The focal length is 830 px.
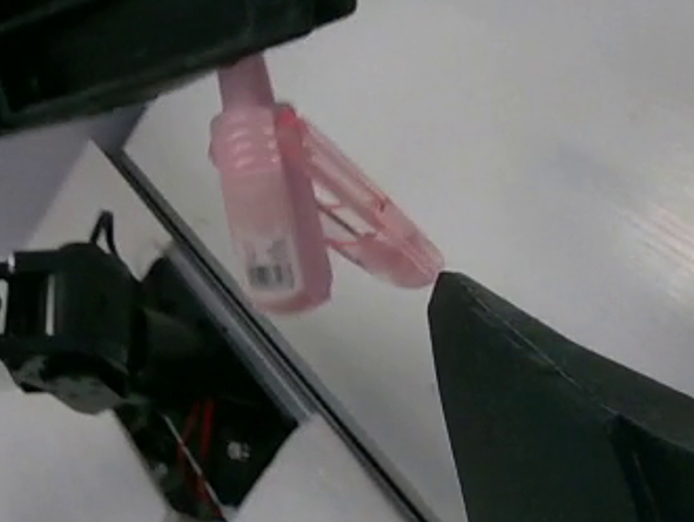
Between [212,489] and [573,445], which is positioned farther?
[212,489]

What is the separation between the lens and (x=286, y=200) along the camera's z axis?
0.19 m

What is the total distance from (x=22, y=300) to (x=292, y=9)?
0.33 meters

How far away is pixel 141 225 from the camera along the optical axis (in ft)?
2.15

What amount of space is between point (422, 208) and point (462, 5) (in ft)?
0.43

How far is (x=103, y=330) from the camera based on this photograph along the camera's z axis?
0.46m

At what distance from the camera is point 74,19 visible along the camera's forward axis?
18.8 centimetres

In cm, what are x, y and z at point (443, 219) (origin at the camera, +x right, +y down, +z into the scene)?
(5.3, -2.4, 47.1)

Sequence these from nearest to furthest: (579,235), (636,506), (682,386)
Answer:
(636,506), (682,386), (579,235)

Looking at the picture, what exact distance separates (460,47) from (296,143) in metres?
0.34

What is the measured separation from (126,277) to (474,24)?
258 millimetres

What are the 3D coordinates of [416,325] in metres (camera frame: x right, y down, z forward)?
(0.036, 0.034, 0.463)

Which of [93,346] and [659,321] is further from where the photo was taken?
[93,346]

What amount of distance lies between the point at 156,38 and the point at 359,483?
323mm

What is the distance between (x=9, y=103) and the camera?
0.19 meters

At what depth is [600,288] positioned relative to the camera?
1.319ft

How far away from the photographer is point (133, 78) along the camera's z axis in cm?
18.6

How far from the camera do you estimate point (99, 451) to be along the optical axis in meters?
0.61

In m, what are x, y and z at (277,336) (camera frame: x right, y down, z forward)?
(-0.045, 0.047, 0.532)

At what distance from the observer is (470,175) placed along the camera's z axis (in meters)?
0.47

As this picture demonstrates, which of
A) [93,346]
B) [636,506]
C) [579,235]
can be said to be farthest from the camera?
[93,346]

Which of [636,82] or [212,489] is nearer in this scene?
[636,82]

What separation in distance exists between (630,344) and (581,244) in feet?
0.18
